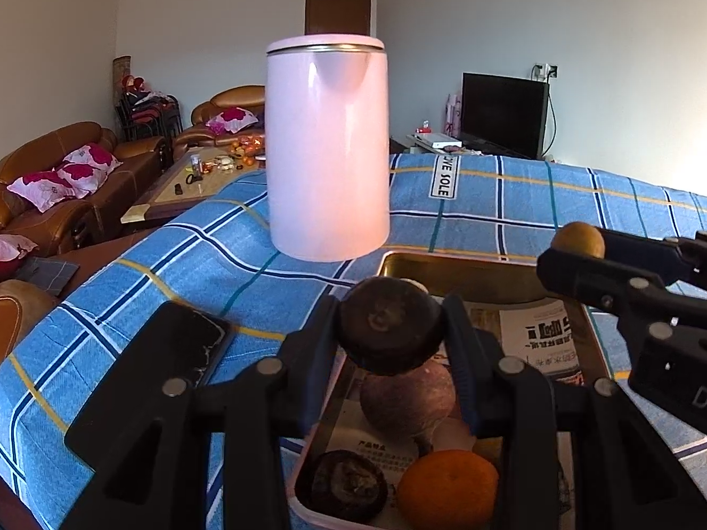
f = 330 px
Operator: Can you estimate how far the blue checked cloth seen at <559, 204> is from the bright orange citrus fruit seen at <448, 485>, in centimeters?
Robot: I'd say 39.5 cm.
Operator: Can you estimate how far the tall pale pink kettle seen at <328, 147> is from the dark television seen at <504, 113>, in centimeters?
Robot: I'd say 173.6 cm.
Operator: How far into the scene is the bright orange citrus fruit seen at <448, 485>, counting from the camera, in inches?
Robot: 4.0 in from the camera.
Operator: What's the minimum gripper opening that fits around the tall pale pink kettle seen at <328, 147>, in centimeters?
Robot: Maybe 12.3 cm.
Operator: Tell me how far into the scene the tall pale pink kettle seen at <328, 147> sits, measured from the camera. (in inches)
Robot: Around 11.0 in.
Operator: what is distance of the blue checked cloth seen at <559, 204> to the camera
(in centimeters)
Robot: It's 40.8 cm away.
